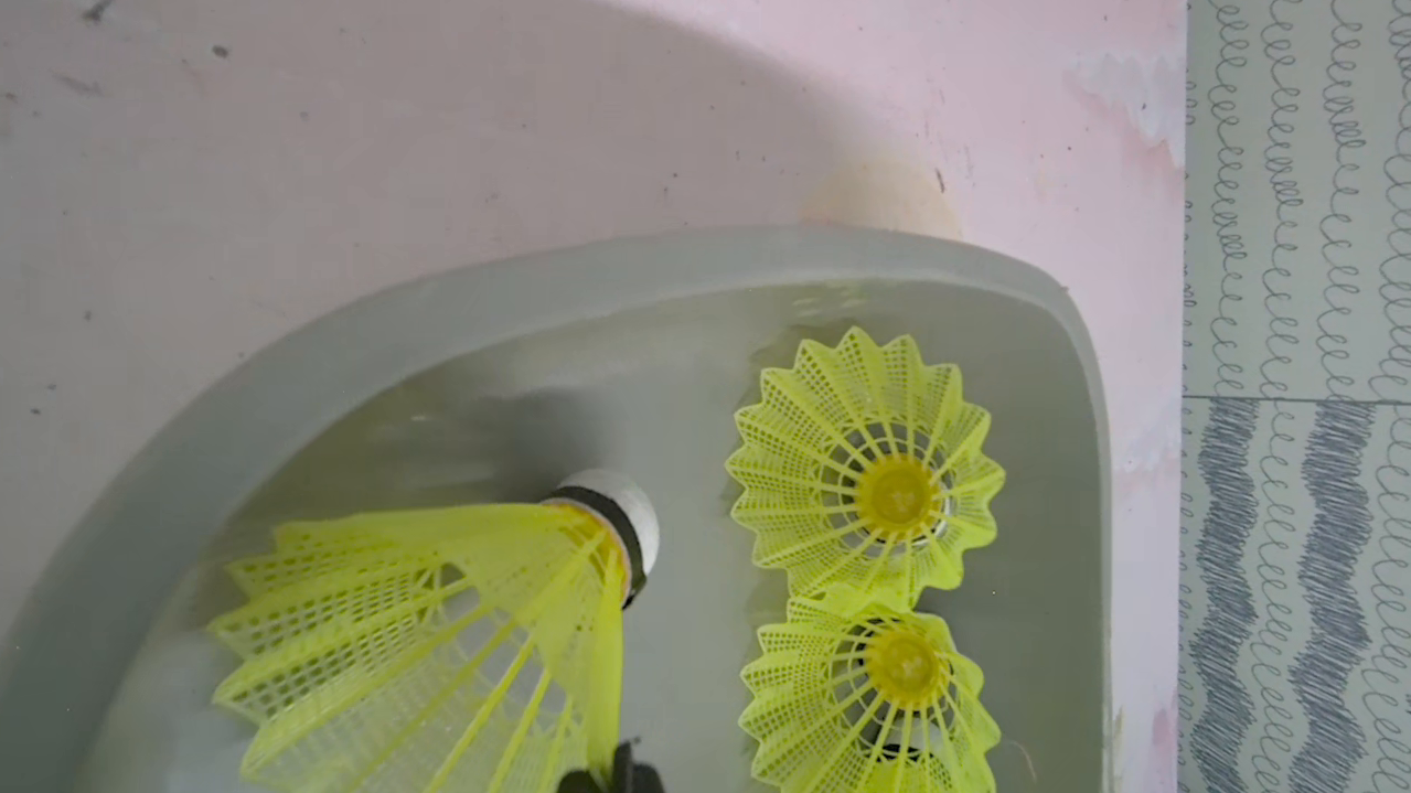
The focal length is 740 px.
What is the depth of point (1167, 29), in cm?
42.7
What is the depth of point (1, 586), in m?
0.10
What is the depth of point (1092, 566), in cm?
21.3
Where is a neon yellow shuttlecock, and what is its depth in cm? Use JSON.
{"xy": [859, 463], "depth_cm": 19.5}
